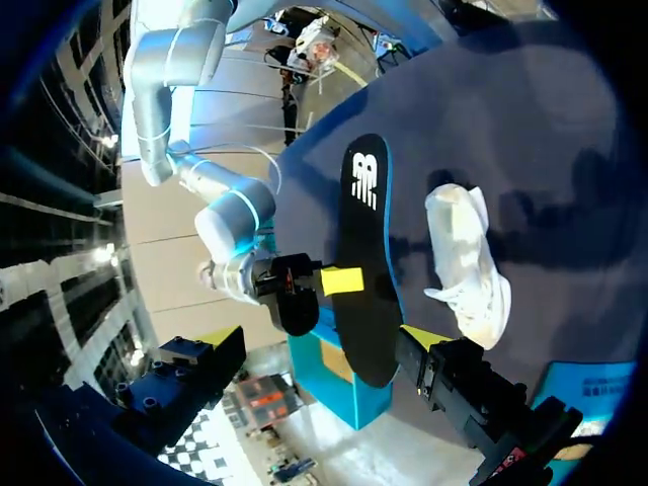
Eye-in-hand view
Please tell me whether the insole at 365,244 or the point at 325,149 is farther from the camera. the point at 325,149
Need the farther of the point at 378,88 and the point at 286,404 from the camera. the point at 286,404
Guess how far the point at 279,357 is from the lens. ~399.4cm
Between the insole at 365,244 and the point at 235,320, how far is it? ~246.0cm
